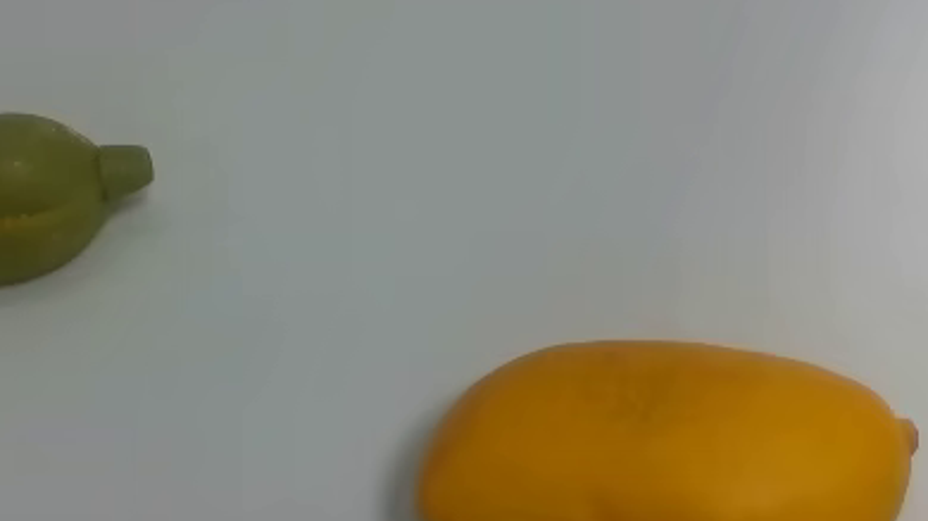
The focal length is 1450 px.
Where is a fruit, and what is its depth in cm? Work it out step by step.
Pixel: (698, 474)
Edge pixels: (444, 422), (899, 513)
Size in pixels = √((899 - 444)² + (513 - 422)²) = 464 px
True size ≈ 11.2 cm
Depth = focal length × true size / size in pixels = 1450 × 11.2 / 464 = 35.0 cm
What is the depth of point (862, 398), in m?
0.361
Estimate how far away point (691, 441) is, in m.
0.340
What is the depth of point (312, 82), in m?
0.492
